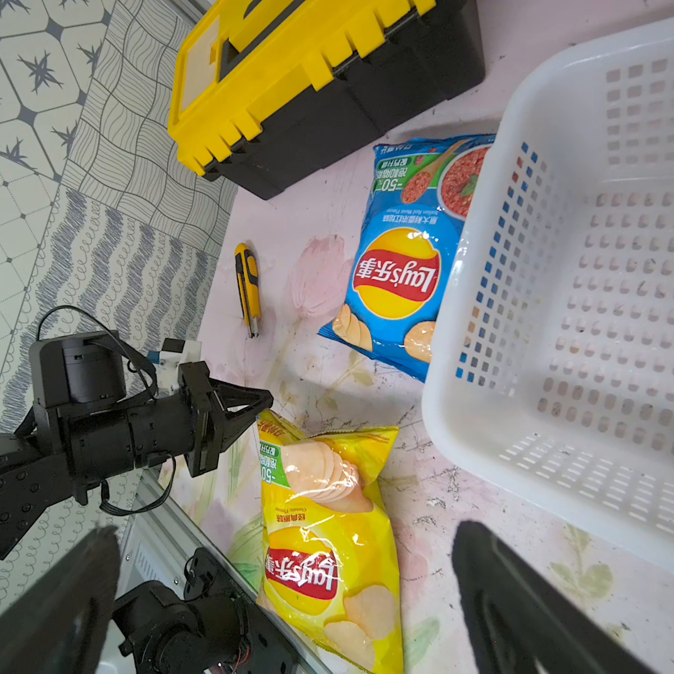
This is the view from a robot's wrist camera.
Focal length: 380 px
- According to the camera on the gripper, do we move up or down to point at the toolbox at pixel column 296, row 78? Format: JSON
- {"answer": "up"}
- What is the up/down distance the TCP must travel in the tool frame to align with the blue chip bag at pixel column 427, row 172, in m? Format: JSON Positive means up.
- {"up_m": 0.055}
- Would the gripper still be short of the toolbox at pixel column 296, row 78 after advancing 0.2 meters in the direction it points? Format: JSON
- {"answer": true}
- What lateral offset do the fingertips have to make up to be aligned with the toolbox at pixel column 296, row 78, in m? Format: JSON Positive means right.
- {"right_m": 0.010}
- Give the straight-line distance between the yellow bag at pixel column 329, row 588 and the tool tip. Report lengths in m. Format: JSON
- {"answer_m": 0.293}
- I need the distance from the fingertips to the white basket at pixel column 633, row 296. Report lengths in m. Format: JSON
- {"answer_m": 0.323}
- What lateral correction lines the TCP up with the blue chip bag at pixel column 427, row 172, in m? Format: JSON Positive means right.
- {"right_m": 0.127}
